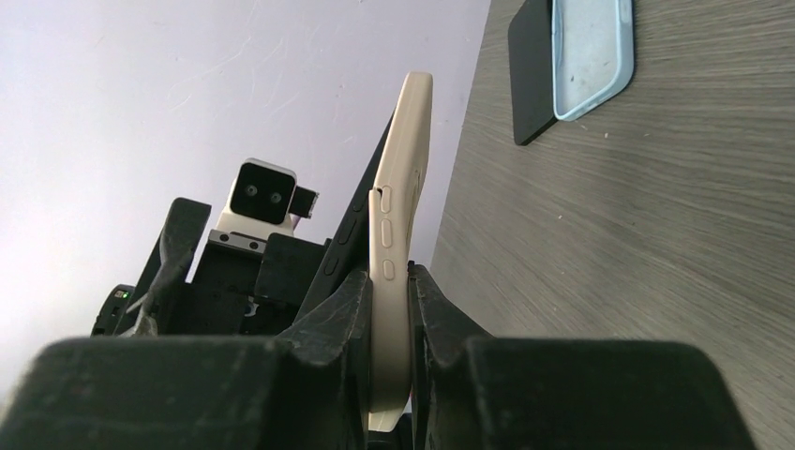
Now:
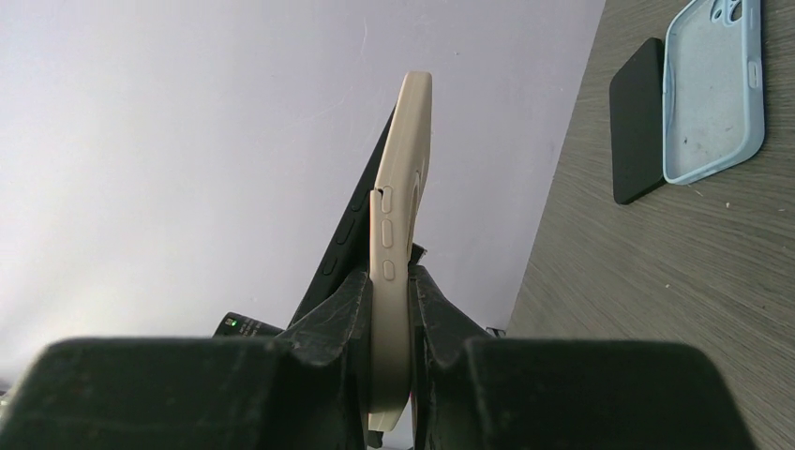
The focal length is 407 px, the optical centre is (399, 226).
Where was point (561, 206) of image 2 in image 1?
[469, 154]
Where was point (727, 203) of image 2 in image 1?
[605, 134]
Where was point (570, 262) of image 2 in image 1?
[479, 207]
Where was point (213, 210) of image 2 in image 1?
[100, 178]
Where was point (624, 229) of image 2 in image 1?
[524, 169]
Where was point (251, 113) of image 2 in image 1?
[134, 66]
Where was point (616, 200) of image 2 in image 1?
[516, 142]
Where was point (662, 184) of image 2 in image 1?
[554, 122]
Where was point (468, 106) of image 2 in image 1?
[376, 57]
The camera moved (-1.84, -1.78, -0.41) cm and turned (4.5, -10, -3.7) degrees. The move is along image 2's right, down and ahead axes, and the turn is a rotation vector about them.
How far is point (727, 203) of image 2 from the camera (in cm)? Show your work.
Same point in image 1: (605, 134)
Lens distortion: small
With the camera's turn undone = (605, 134) rotated by (-4.5, 10, 3.7) degrees = (705, 176)
Shift in y = 176 - 203 = -27 px
Pixels from centre = 176 - 226 = -50 px
Depth = (focal length · move down - pixels from centre · move ahead) / shift = (407 · (-1.78) - (-50) · (-0.41)) / (-27) = (-724.46 - 20.5) / (-27) = -744.96 / (-27) = 27.6 cm
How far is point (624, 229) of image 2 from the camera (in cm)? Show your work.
Same point in image 1: (524, 169)
Lens distortion: small
With the camera's turn undone = (524, 169) rotated by (-4.5, 10, 3.7) degrees = (608, 209)
Shift in y = 209 - 229 = -20 px
Pixels from centre = 209 - 226 = -17 px
Depth = (focal length · move down - pixels from centre · move ahead) / shift = (407 · (-1.78) - (-17) · (-0.41)) / (-20) = (-724.46 - 6.97) / (-20) = -731.43 / (-20) = 36.6 cm
